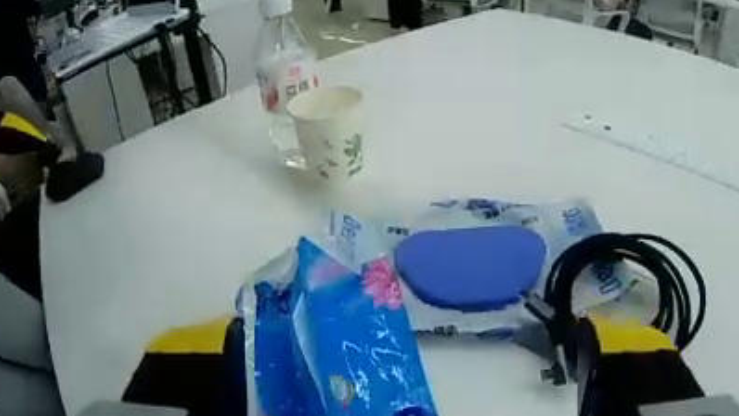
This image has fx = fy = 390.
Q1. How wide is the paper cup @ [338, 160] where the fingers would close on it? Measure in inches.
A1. 2.1 inches

